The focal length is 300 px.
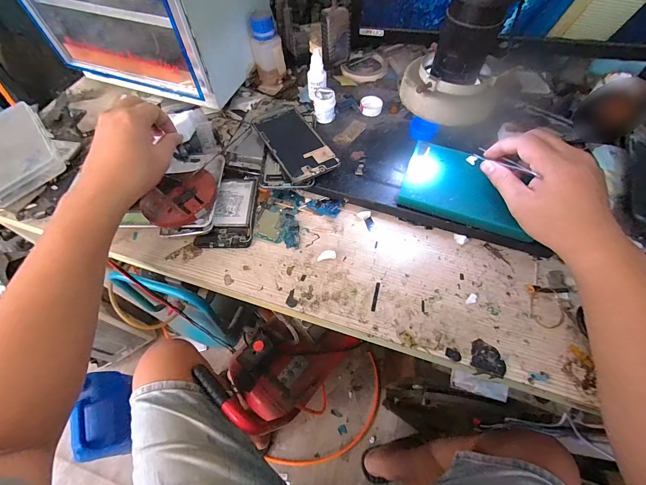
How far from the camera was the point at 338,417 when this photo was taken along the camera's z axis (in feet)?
3.04

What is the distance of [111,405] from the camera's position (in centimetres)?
77.4

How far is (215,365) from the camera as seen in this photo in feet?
3.28

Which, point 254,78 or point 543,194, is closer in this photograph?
point 543,194

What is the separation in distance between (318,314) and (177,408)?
1.082 feet

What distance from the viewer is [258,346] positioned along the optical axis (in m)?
0.61

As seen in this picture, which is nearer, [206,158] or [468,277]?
[468,277]

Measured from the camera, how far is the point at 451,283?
0.36 m

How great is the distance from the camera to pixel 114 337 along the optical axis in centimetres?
91.6

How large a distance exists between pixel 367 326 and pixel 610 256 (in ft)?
0.76

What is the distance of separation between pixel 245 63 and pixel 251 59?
0.01 m

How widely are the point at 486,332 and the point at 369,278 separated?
0.449ft

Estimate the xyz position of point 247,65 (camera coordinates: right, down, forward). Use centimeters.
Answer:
(-13.4, -31.4, 53.4)

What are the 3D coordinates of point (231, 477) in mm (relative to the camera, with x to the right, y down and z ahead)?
(-137, 352, 449)

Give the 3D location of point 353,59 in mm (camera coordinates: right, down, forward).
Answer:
(61, -365, 597)

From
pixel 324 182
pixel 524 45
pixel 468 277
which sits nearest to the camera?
pixel 468 277

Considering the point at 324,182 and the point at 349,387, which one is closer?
the point at 324,182

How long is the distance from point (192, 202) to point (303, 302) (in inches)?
7.46

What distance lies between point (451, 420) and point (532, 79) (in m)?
0.80

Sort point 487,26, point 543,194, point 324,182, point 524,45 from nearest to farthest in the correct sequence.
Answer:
point 487,26, point 543,194, point 324,182, point 524,45

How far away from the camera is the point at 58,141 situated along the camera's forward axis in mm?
460

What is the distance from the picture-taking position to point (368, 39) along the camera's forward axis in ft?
1.69

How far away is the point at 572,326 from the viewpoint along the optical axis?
32.5 centimetres
